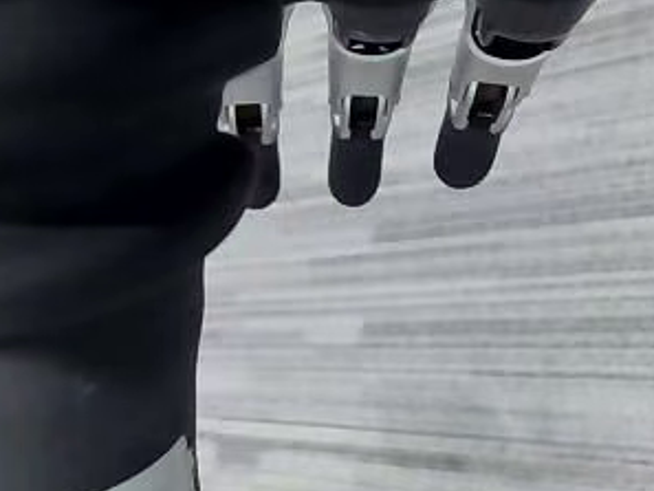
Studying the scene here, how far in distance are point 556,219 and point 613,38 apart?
0.200 meters

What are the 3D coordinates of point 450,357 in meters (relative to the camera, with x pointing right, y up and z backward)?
(0.126, -0.117, -0.688)

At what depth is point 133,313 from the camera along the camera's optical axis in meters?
0.055

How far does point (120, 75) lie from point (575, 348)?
64.8 centimetres

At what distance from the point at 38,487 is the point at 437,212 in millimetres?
725

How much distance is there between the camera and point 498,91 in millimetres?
151

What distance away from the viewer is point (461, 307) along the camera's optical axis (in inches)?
27.74

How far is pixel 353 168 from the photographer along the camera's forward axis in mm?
203

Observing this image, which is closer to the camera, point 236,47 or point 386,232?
point 236,47

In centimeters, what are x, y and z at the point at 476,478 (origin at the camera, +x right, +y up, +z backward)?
(14.3, -22.4, -62.9)

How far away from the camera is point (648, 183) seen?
0.664 metres

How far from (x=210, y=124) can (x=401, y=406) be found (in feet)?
2.182

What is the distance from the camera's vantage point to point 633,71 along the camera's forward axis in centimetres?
71.2

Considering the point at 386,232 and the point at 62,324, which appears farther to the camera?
the point at 386,232

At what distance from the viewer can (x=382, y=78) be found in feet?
0.527

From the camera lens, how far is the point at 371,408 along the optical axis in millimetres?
708

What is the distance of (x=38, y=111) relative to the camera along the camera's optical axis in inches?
1.77

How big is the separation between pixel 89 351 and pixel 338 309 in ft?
2.381

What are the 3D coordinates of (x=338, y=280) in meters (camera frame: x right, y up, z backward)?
(0.012, -0.043, -0.791)
